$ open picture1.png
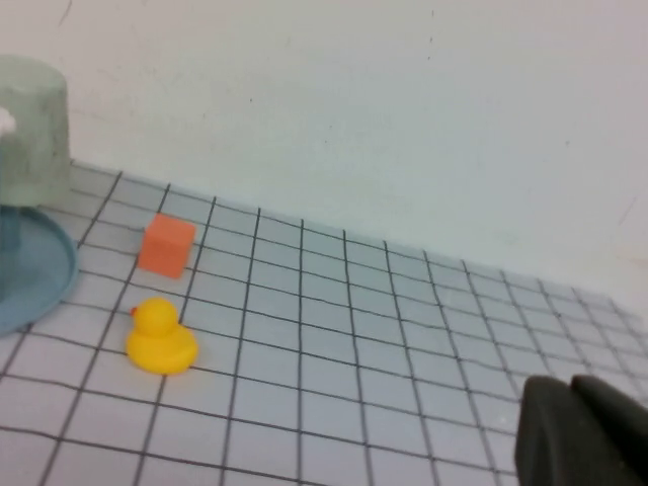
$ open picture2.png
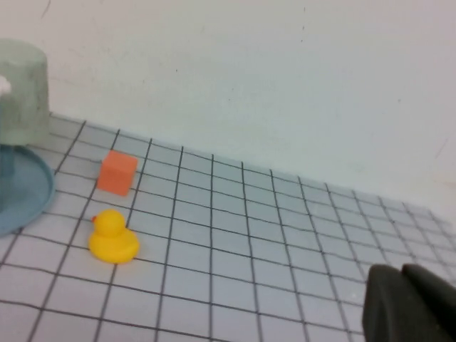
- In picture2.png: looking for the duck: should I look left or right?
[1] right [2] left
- 2
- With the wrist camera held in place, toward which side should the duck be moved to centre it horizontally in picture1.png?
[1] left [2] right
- 2
